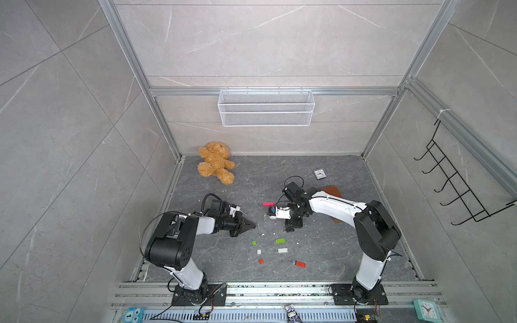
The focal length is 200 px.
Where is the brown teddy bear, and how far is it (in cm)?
(216, 154), 111.3 cm
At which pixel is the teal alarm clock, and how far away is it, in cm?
(427, 311), 70.2 cm
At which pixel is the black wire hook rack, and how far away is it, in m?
(477, 213), 0.592 m
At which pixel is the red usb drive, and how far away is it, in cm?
(300, 264), 82.1 cm
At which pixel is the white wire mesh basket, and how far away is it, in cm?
(233, 111), 95.4 cm
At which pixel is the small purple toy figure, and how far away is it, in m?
(292, 316), 0.683 m
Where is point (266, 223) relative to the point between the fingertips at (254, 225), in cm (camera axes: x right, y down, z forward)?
5.7, 0.3, 4.2
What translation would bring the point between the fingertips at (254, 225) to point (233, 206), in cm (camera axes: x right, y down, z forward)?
-10.2, -8.2, 2.2
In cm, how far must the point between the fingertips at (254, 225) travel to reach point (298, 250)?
22.1
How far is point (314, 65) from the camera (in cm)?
86.0
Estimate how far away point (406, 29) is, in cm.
76.3
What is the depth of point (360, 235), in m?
0.504
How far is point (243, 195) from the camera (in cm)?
104.7
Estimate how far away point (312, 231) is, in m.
0.920
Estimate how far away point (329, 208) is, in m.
0.597
